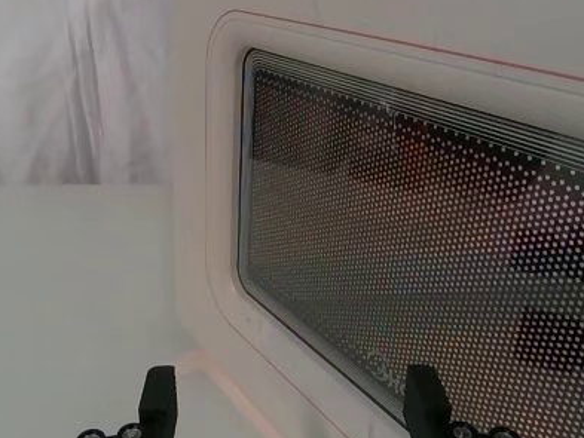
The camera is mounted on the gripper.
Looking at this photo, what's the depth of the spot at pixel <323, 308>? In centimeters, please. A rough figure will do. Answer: In this image, the depth of the spot at pixel <323, 308> is roughly 27 cm.
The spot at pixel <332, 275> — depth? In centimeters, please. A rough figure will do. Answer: The camera depth at the spot at pixel <332, 275> is 26 cm.
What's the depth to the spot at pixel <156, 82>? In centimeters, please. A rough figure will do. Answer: From the viewpoint of this photo, the spot at pixel <156, 82> is 66 cm away.
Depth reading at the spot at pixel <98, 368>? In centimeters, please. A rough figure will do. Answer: The depth of the spot at pixel <98, 368> is 37 cm.
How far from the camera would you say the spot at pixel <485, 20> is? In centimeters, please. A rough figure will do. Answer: Seen from the camera, the spot at pixel <485, 20> lies at a depth of 16 cm.
